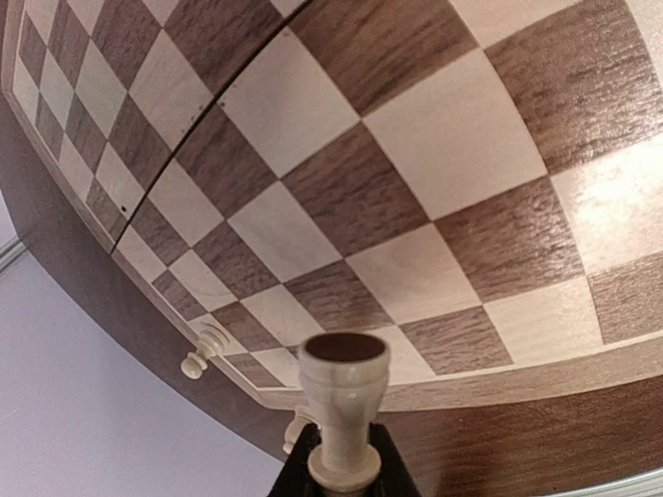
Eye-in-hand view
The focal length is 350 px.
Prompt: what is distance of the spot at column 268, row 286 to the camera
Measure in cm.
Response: 12.7

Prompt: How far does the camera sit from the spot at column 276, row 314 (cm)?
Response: 13.7

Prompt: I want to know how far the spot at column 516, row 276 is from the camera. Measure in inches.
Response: 3.3

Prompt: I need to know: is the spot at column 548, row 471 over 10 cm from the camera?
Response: yes

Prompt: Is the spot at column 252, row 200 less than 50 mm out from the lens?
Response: no

